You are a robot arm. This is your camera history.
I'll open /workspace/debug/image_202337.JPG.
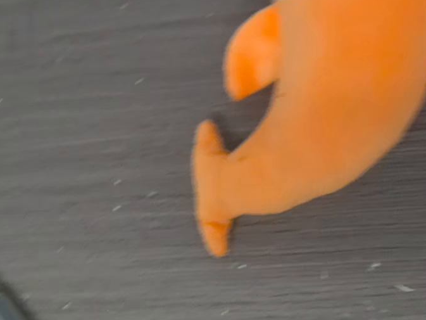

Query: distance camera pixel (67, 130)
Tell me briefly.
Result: 26.2cm, roughly.
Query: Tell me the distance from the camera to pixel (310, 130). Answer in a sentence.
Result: It's about 19.2cm away.
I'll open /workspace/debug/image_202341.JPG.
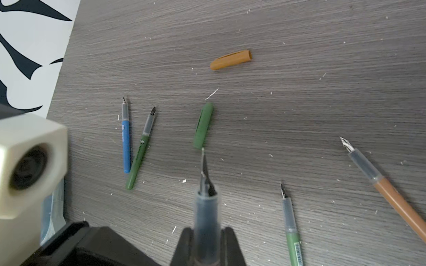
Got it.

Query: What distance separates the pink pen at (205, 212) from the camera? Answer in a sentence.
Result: Its depth is about 8.8cm.
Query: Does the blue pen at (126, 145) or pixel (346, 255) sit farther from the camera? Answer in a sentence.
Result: The blue pen at (126, 145), it's more distant.
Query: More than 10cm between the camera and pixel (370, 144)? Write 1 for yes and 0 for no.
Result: 1
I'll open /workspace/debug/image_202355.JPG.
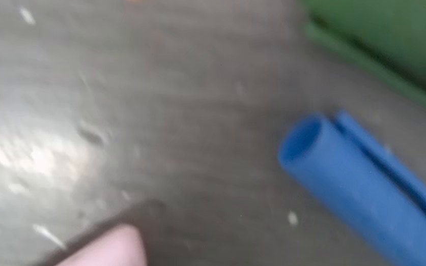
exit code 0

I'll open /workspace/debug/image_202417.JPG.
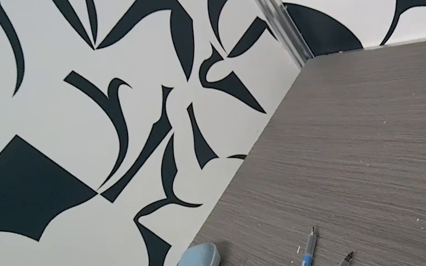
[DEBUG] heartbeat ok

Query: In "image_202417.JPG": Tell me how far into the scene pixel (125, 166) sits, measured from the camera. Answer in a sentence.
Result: The depth is 68.7cm.
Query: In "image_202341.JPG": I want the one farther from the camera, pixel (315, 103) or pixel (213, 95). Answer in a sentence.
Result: My answer is pixel (213, 95).
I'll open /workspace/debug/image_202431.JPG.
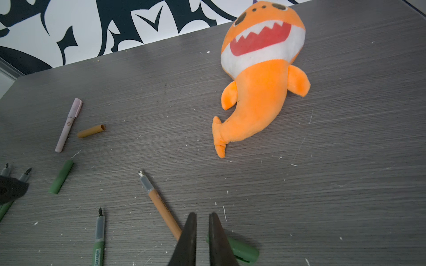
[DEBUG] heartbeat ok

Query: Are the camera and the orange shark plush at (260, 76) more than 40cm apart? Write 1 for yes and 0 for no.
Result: 0
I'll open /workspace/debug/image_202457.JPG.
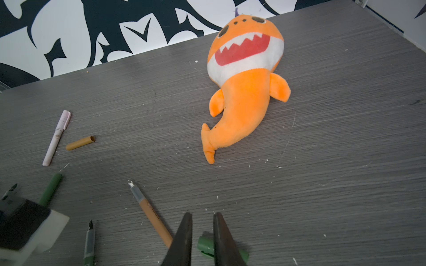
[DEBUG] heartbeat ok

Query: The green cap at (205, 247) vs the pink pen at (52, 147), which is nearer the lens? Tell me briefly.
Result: Should be the green cap.
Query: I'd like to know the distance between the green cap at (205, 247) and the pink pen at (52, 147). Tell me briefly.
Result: Roughly 37.6cm.
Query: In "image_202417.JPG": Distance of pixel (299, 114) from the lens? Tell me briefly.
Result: 68.7cm from the camera.
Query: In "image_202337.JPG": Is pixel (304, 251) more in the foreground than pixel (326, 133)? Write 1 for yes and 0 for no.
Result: 0
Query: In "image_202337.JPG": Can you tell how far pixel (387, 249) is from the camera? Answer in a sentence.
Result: That's 21.8cm.
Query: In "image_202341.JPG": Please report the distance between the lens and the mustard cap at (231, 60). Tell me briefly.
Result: Roughly 30.6cm.
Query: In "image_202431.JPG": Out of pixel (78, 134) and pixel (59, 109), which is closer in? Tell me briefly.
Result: Pixel (78, 134), it seems.
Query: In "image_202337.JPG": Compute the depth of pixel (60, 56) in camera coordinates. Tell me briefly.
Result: Estimated at 27.7cm.
